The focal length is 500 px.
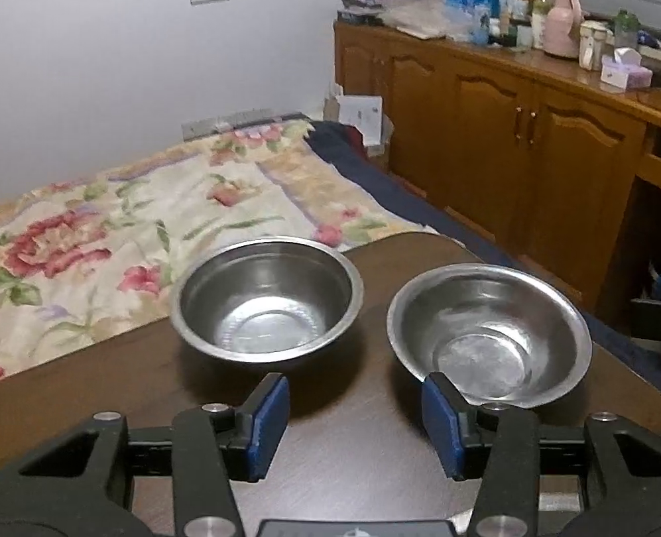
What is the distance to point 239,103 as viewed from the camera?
212.5cm

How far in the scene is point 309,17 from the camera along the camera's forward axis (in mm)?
2060

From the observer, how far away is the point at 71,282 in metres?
0.870

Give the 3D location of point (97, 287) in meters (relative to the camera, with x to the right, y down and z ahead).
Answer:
(-0.443, 0.035, 0.861)

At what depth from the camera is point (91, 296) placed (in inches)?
32.99

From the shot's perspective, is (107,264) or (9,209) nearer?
(107,264)

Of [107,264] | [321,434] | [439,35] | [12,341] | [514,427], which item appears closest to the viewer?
[514,427]

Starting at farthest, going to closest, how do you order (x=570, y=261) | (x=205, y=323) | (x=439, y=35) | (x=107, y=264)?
(x=439, y=35) > (x=570, y=261) > (x=107, y=264) > (x=205, y=323)

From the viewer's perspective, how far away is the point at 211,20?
1861 millimetres

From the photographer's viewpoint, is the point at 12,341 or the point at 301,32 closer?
the point at 12,341

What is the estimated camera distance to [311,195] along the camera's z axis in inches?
44.40

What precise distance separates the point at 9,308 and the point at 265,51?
166.5cm

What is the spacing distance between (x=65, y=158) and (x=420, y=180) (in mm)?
1488

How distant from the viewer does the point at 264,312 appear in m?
0.373

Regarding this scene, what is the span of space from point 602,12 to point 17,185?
2.394 meters

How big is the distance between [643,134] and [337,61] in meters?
1.546

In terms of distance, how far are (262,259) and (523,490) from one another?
1.050 feet

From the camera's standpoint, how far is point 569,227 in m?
1.339

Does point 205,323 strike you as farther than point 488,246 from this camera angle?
No

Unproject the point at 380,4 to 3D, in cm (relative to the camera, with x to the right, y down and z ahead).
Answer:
(19.8, -111.2, 185.8)

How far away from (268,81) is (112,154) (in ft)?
2.536

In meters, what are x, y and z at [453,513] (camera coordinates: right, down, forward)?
(0.064, 0.131, 0.235)

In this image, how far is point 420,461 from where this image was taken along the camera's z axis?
26.7 cm
